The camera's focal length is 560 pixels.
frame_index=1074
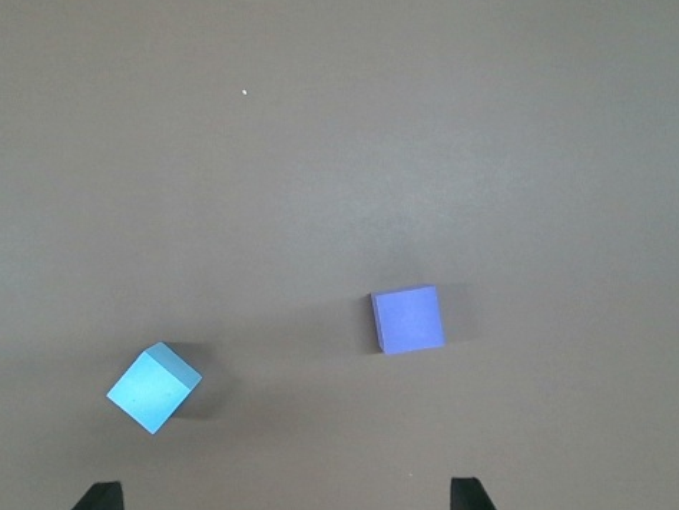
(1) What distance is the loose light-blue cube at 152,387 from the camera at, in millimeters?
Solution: 532
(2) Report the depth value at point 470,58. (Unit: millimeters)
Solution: 606
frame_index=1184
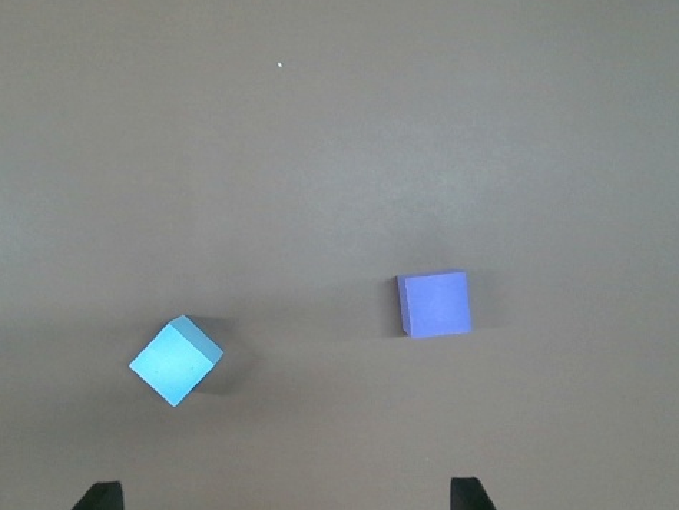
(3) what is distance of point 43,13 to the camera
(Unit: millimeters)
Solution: 577
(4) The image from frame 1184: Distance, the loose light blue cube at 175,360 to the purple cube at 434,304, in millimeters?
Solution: 257
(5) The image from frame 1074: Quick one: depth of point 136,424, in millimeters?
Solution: 591
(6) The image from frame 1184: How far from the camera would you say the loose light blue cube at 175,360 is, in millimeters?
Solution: 531
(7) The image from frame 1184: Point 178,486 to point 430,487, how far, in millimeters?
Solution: 281
